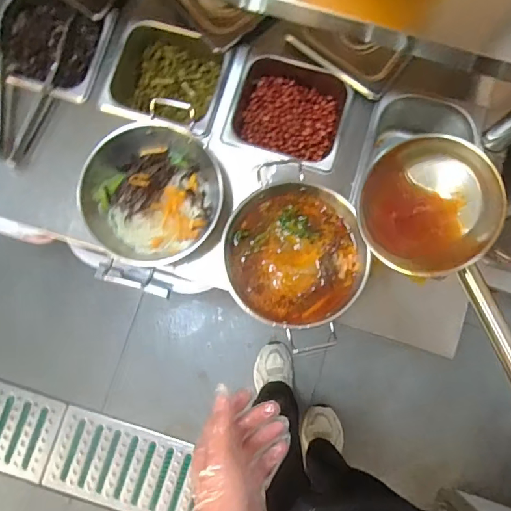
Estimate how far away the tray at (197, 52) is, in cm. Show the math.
Edge pixels: (114, 62), (220, 97)
Physical size ≈ 17.5 cm
Apparent size = √((220 - 114)² + (97 - 62)²) = 112 px
Focal length ≈ 460 px
Distance from the camera = focal length × physical size / apparent size = 460 × 17.5 / 112 = 71.9 cm
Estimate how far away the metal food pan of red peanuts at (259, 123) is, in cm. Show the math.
Edge pixels: (238, 93), (340, 125)
Physical size ≈ 16.3 cm
Apparent size = √((340 - 238)² + (125 - 93)²) = 107 px
Distance from the camera = focal length × physical size / apparent size = 460 × 16.3 / 107 = 70.1 cm
